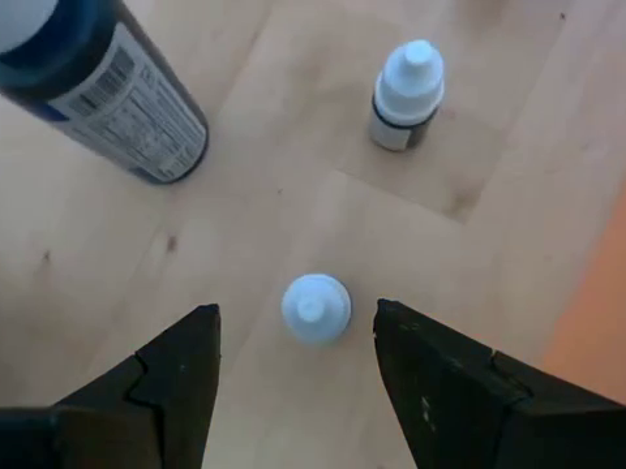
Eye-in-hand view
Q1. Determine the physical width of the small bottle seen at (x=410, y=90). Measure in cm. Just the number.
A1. 1.8

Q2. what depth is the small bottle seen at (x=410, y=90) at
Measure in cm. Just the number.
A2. 10.6

